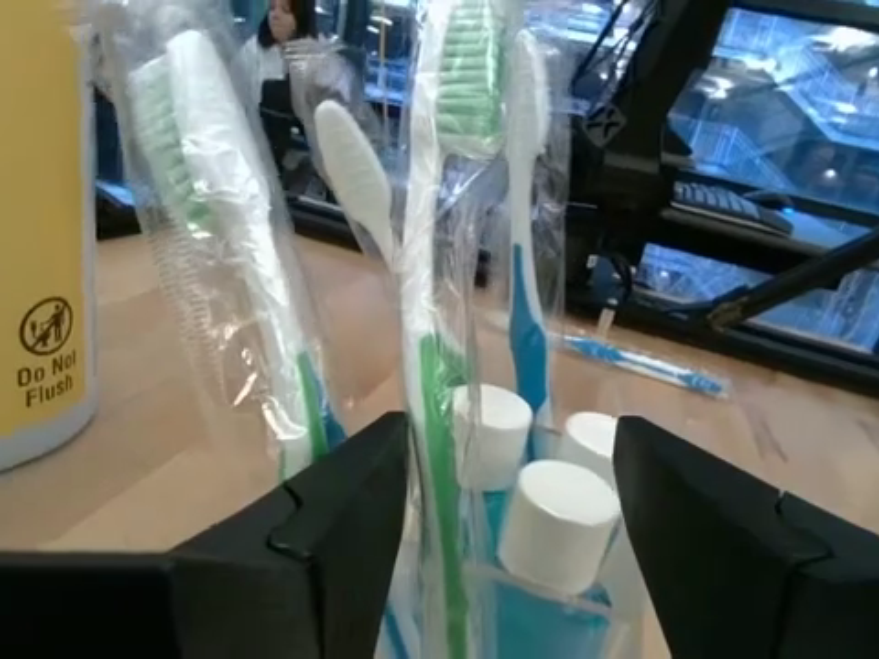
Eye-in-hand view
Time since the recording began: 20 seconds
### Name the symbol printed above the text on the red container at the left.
The container is yellow, not red; the symbol is a do-not-flush sign.

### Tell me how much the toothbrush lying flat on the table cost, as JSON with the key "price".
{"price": "can't tell from the photo"}

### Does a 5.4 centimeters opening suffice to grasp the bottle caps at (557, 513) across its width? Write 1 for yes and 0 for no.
1

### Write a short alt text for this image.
Plastic-wrapped toothbrushes and white-capped bottles between black gripper fingers

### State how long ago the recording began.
20 seconds

